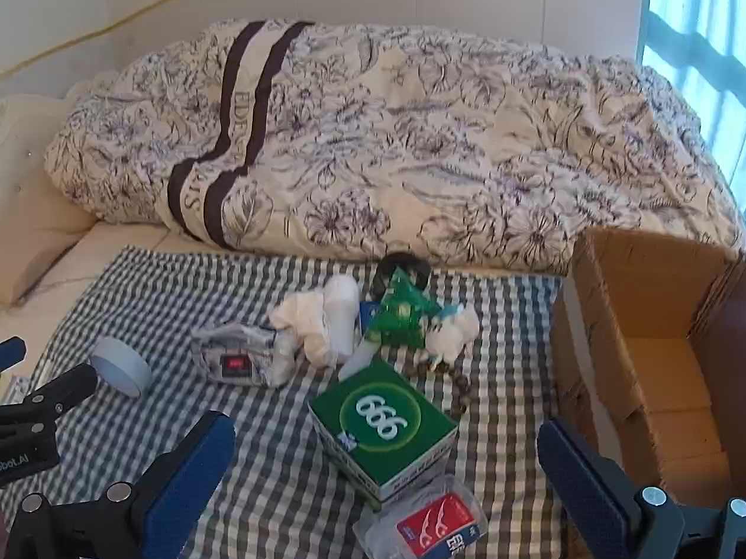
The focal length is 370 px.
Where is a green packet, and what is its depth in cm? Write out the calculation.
Position in the image: (403, 314)
Edge pixels: (380, 302), (426, 324)
Size in the image = √((426 − 380)² + (324 − 302)²) = 51 px
Real size ≈ 5.3 cm
Depth = focal length × real size / size in the image = 370 × 5.3 / 51 = 38.5 cm
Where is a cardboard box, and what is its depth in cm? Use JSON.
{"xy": [386, 437], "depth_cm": 25.0}
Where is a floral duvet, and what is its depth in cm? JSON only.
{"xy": [274, 135], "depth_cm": 64.1}
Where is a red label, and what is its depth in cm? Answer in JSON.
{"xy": [432, 523], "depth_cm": 22.2}
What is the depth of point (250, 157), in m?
0.633
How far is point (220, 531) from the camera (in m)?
0.261
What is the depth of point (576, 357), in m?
0.276
